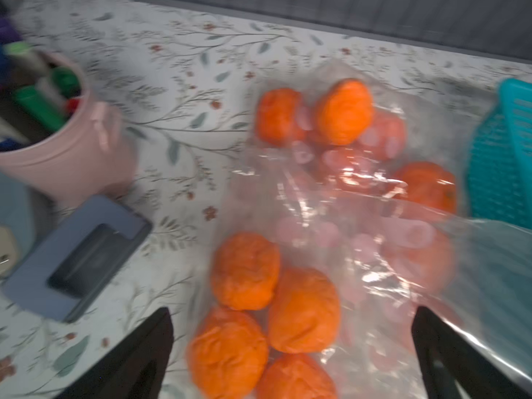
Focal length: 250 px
If the pink cup is tapped gently on its right side as the camera sees it, so it shifts a bit, are the orange at [244, 276] and the pink cup further apart or closer together afterwards?
Further apart.
To grab the orange at [244, 276] from the side while staying clear of the pink cup, approach from its left or right side, camera's view?
Right.
